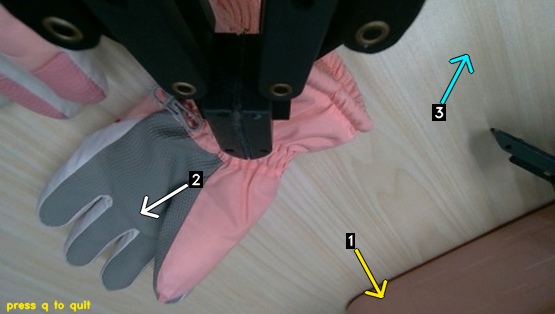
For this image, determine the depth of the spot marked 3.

Approximately 16.9 centimetres.

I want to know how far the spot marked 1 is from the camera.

Approximately 26.2 centimetres.

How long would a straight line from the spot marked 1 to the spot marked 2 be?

Approximately 22.3 centimetres.

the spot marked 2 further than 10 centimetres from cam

Yes.

